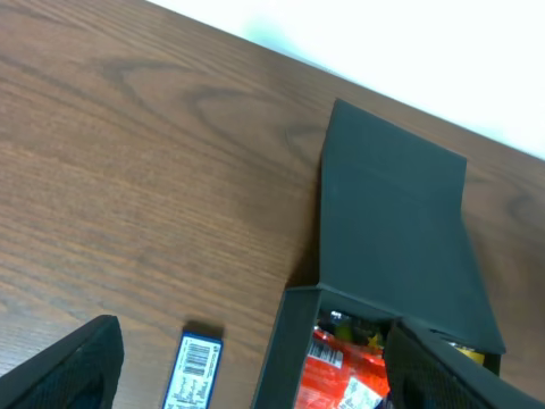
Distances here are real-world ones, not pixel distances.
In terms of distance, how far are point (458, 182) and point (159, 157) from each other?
379mm

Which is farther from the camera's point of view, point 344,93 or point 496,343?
point 344,93

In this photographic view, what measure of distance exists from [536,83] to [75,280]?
547 millimetres

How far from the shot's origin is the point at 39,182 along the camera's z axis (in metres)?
0.33

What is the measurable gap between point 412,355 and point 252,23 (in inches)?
17.25

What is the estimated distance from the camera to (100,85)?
372 millimetres

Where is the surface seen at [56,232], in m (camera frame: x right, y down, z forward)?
(-0.199, 0.026, 0.327)

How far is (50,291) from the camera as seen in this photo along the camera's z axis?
0.32 m

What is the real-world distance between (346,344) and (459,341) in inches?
4.01

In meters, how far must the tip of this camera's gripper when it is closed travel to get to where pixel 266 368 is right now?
0.29

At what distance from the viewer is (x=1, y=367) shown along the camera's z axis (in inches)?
11.47

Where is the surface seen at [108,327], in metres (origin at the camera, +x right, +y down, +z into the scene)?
(-0.040, 0.030, 0.087)

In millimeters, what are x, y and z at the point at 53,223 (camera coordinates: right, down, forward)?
(-202, 17, 328)

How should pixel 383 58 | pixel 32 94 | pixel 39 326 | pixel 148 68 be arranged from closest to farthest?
pixel 39 326, pixel 32 94, pixel 148 68, pixel 383 58

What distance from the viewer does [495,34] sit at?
15.69 inches

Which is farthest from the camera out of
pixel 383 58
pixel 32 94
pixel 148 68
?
pixel 383 58

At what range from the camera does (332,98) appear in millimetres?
462

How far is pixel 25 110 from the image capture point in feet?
1.12

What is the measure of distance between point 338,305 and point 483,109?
0.35 m

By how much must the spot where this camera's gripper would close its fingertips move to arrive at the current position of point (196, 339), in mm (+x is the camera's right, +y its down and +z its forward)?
(-61, 86, 230)

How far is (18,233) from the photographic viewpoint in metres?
0.32

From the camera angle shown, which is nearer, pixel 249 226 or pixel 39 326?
pixel 39 326

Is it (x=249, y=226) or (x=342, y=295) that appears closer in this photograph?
(x=342, y=295)

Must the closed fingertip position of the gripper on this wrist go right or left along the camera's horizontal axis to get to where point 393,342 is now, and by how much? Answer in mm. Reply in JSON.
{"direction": "right", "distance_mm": 37}

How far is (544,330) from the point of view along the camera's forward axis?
1.594 ft

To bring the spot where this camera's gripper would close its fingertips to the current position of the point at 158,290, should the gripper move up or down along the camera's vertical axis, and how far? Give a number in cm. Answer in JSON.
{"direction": "down", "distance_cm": 4.8}

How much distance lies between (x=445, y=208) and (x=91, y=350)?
469 mm
